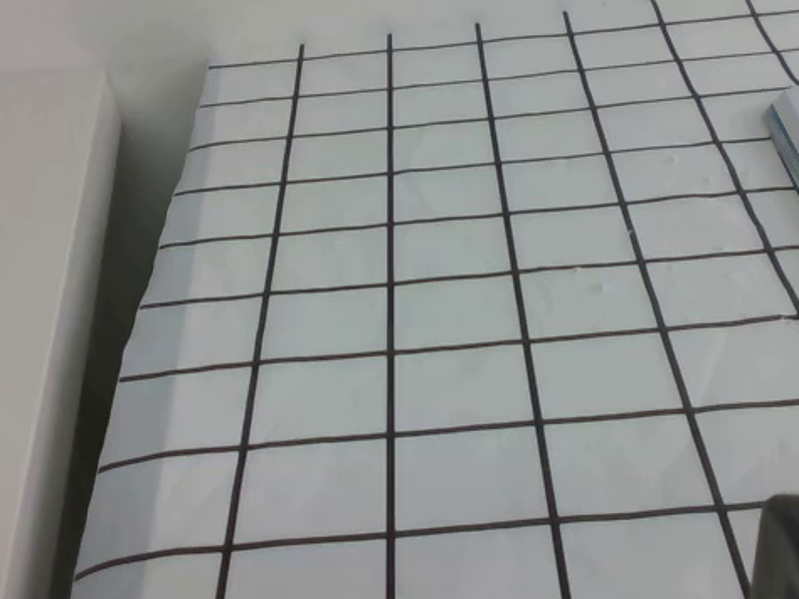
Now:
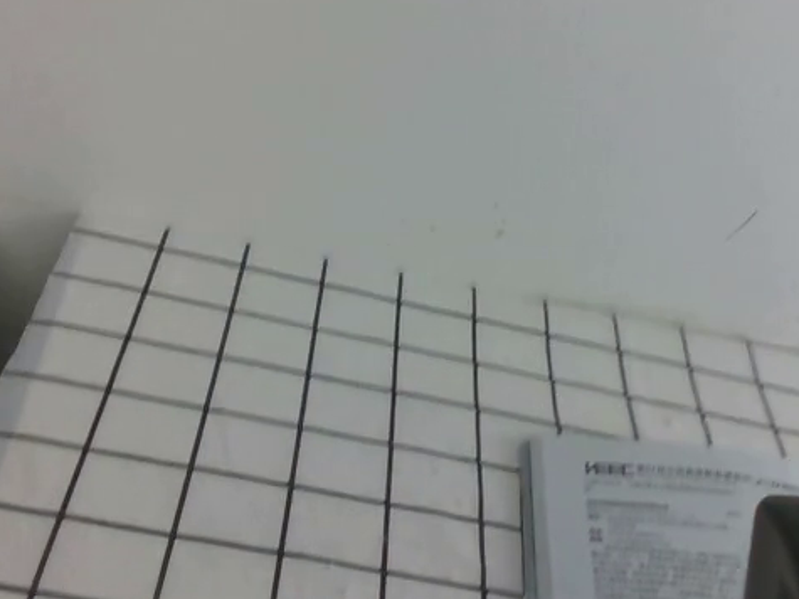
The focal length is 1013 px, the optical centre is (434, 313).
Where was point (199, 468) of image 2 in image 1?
[400, 223]
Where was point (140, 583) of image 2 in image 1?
[369, 330]
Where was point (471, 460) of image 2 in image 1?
[708, 142]
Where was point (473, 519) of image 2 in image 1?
[730, 192]
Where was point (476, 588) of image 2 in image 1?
[759, 250]
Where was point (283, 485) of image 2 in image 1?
[497, 215]
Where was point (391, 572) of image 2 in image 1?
[649, 260]
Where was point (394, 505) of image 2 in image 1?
[631, 202]
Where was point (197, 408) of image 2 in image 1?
[381, 174]
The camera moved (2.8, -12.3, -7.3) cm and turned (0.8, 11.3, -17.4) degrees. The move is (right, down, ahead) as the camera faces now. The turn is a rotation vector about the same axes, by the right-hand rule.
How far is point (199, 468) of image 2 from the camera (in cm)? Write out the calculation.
Same point in image 1: (400, 223)
Lens distortion: small
With the camera's turn undone = (400, 223) rotated by (-0.8, -11.3, 17.4) degrees = (227, 198)
Disparity in y = 198 - 468 = -270 px
Pixels from centre = 198 - 313 = -115 px
Depth = (focal length * move down - pixels from centre * move ahead) / disparity = (1013 * (-12.3) - (-115) * (-7.3)) / (-270) = (-12459.9 - 839.5) / (-270) = -13299.4 / (-270) = 49.3 cm
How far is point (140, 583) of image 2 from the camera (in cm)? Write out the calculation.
Same point in image 1: (369, 330)
Lens distortion: small
With the camera's turn undone = (369, 330) rotated by (-0.8, -11.3, 17.4) degrees = (162, 293)
Disparity in y = 293 - 583 = -290 px
Pixels from centre = 293 - 313 = -20 px
Depth = (focal length * move down - pixels from centre * move ahead) / disparity = (1013 * (-12.3) - (-20) * (-7.3)) / (-290) = (-12459.9 - 146) / (-290) = -12605.9 / (-290) = 43.5 cm
